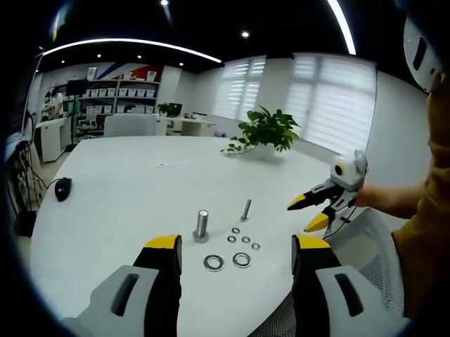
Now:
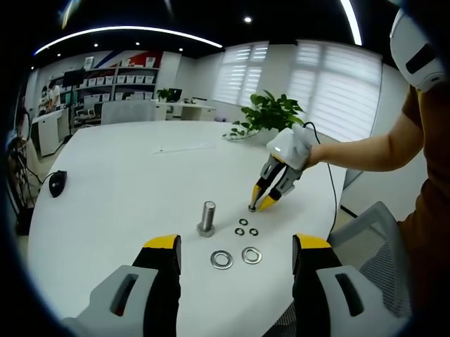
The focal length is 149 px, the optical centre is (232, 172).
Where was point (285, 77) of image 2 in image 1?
[282, 91]
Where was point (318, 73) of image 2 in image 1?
[315, 85]
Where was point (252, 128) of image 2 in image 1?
[249, 144]
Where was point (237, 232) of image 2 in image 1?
[229, 239]
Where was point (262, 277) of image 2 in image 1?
[252, 280]
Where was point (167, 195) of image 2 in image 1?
[166, 205]
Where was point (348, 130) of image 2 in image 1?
[345, 141]
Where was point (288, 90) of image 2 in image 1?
[286, 104]
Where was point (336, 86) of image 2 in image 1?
[332, 98]
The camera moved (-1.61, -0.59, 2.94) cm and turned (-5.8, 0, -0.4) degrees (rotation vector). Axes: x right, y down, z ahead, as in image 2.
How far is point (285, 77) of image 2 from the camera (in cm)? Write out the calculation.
In image 1: (282, 91)
Lens distortion: too large to triangulate
Depth ≈ 219.1 cm
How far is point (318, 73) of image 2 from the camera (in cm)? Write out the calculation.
In image 1: (315, 85)
Lens distortion: too large to triangulate
Depth ≈ 172.8 cm
